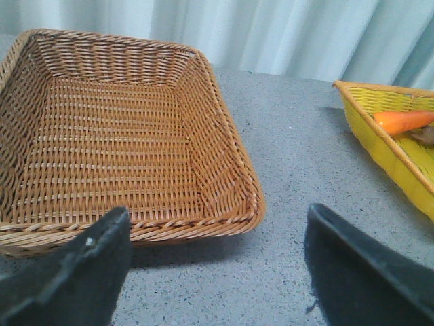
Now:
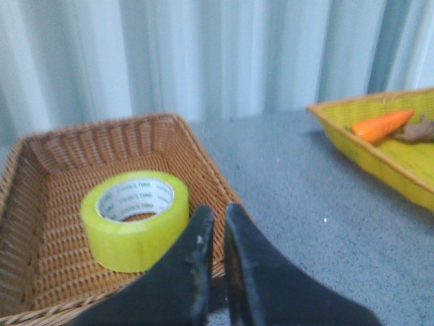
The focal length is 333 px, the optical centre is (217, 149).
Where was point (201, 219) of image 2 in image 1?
on the gripper
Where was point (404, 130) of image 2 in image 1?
[423, 131]
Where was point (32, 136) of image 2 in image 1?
[42, 30]
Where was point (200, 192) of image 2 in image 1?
[208, 141]
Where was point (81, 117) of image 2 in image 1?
[94, 26]
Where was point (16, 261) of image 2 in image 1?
[2, 159]
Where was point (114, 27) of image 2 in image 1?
out of view
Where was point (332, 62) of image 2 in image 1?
[371, 40]
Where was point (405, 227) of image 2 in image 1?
[400, 228]
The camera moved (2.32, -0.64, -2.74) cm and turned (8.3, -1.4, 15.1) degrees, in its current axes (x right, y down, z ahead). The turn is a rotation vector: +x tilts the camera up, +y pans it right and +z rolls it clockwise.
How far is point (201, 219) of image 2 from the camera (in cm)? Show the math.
Same point in image 1: it moves with the camera, so can't triangulate
Depth by eye ≈ 9.9 cm
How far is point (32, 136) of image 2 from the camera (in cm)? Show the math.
Same point in image 1: (42, 30)
Lens distortion: small
Without the rotation = (42, 30) rotated by (-8.3, 1.4, -15.1) degrees = (40, 128)
Parallax in x = 40 - 32 = 8 px, too small to triangulate
Depth by eye ≈ 47.4 cm
